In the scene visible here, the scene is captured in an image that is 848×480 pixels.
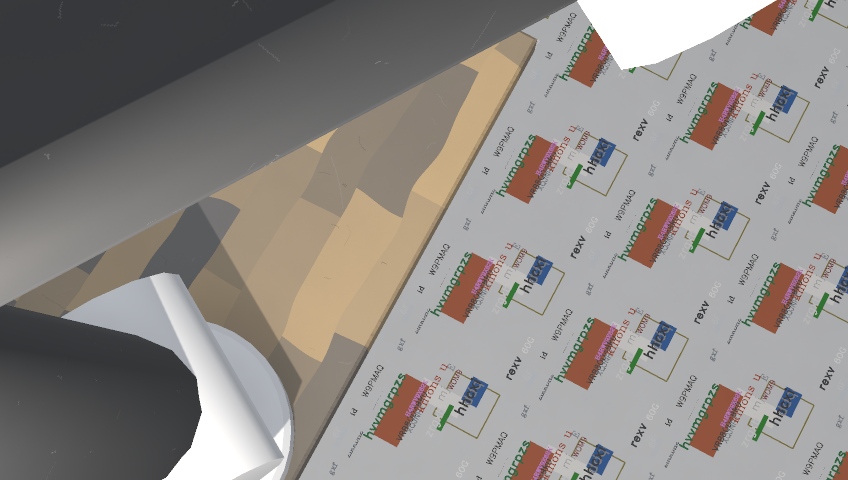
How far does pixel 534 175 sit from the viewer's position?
1.968 metres

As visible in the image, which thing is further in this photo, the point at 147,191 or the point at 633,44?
the point at 633,44

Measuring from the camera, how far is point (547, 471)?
1.898m

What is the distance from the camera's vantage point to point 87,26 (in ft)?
1.095

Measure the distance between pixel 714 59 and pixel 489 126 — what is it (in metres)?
1.041

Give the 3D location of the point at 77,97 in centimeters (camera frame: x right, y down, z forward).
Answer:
(-7.3, -3.0, 33.3)

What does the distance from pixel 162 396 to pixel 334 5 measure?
0.406m

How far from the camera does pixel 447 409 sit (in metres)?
1.911

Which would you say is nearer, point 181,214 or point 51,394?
point 51,394

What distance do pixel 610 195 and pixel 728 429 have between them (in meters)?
0.320

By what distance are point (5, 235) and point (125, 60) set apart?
0.045 m

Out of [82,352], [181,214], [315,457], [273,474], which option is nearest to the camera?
[82,352]

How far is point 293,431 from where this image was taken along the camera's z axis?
969 mm

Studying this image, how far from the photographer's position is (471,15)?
0.378 metres

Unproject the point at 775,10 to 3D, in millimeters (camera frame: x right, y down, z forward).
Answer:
(448, -293, 2012)

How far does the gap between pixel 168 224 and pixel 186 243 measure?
0.017 m

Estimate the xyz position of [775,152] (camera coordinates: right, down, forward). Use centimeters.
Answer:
(44.0, -11.0, 197.6)

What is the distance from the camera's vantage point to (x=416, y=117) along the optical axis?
1.020 m

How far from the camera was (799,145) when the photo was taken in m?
1.978

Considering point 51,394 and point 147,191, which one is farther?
point 51,394

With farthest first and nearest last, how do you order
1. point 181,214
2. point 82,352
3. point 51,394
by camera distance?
point 181,214 → point 82,352 → point 51,394

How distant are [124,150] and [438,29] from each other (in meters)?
0.081

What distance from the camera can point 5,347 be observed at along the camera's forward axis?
1.772 ft
